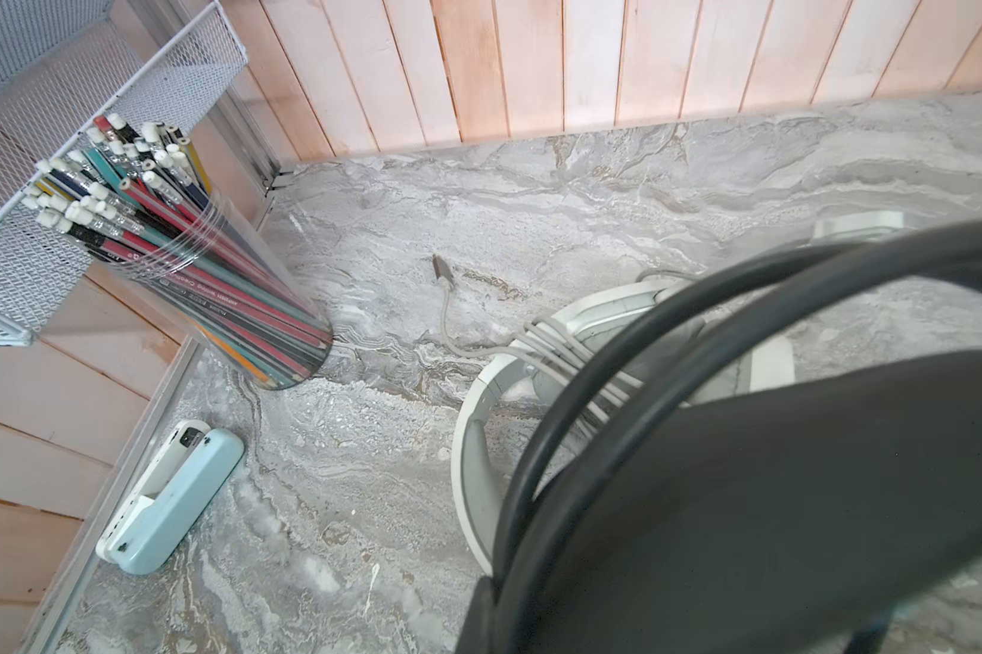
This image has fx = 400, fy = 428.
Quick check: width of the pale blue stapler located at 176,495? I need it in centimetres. 5.1
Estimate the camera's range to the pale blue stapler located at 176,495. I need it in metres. 0.296
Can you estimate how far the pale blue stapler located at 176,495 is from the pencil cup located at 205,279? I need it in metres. 0.152
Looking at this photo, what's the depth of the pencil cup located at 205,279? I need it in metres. 0.268
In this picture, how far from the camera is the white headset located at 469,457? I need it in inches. 9.8
